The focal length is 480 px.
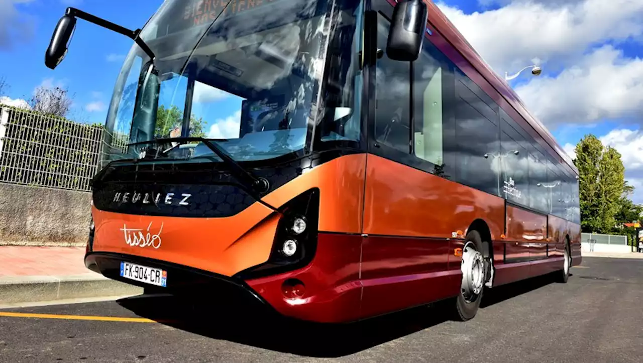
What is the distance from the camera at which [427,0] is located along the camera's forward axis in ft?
15.4

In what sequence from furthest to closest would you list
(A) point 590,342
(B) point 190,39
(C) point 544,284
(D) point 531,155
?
(C) point 544,284, (D) point 531,155, (A) point 590,342, (B) point 190,39

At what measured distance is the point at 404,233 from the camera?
388 centimetres

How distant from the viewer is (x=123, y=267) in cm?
371

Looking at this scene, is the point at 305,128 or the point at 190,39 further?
the point at 190,39

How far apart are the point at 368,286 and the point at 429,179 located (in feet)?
4.51

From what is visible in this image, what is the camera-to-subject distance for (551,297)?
26.8 ft

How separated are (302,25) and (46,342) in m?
2.99

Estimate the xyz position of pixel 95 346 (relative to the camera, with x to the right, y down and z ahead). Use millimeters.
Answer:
(-1649, 1201, 3475)

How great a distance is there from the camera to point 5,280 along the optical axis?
4.98m

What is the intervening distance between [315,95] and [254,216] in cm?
92

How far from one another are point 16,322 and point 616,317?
6965mm

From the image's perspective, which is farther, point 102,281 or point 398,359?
point 102,281

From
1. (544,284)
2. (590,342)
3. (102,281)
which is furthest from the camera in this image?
(544,284)

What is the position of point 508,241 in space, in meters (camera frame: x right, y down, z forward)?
(2.56, 0.82, 6.51)

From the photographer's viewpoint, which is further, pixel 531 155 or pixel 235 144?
pixel 531 155

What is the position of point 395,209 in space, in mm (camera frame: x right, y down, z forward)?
(582, 222, 3770)

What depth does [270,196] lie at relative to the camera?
308 centimetres

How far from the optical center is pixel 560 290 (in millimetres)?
9508

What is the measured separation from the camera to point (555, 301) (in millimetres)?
7664

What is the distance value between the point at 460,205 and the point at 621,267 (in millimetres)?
18255

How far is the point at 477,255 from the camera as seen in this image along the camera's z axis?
5.52 meters

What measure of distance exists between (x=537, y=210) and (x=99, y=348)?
733 centimetres
